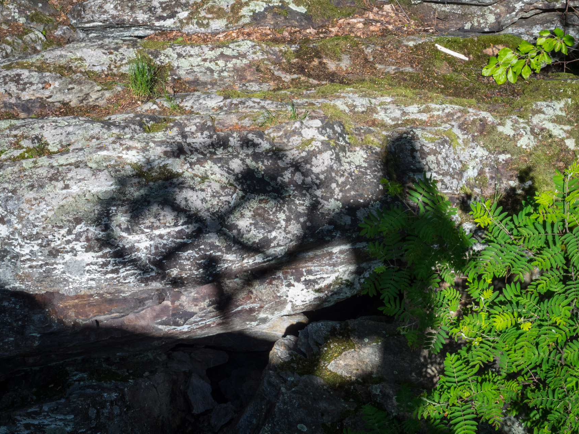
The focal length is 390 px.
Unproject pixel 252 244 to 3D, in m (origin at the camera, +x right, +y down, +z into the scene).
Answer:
(-0.31, 0.23, 3.25)

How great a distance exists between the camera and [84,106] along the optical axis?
157 inches

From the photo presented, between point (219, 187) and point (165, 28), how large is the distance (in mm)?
2641

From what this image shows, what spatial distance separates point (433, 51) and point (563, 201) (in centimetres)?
249

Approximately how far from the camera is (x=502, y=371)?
292cm

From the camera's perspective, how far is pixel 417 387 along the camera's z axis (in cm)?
354

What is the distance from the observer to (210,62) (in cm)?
437

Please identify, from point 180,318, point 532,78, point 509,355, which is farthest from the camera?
point 532,78

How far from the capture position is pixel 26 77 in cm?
401

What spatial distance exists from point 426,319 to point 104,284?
2.60 meters

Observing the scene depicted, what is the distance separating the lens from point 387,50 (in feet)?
15.1

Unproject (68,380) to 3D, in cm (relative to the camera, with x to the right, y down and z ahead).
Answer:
(-221, 164, 387)

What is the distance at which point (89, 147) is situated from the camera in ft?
10.9

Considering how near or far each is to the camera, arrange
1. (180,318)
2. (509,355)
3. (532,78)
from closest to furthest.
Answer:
(509,355) < (180,318) < (532,78)

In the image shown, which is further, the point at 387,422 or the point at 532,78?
the point at 532,78

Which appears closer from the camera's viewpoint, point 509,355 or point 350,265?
point 509,355

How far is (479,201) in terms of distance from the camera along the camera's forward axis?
3.53 meters

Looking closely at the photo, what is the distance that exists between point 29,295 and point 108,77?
2.39 metres

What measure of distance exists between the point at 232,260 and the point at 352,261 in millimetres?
1211

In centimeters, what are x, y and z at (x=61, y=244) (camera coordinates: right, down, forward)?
(-176, 21, 298)

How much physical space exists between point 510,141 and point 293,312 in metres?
2.77

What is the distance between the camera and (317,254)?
11.9 ft

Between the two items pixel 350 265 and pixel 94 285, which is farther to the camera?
pixel 350 265
